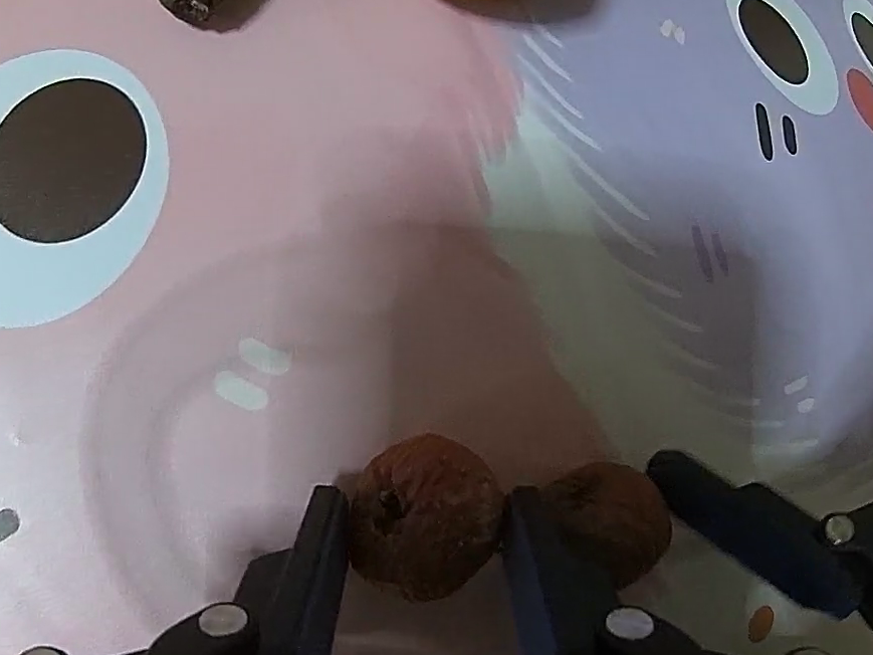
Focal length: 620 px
For the longest reach from an image edge to the cartoon cloth at pixel column 14, row 301, should the arm enter from the right or left edge?

right

Suppose someone pokes the cartoon cloth at pixel column 14, row 301 so it slides right in the picture; does it go away from the centre or toward the centre of the frame?

toward the centre

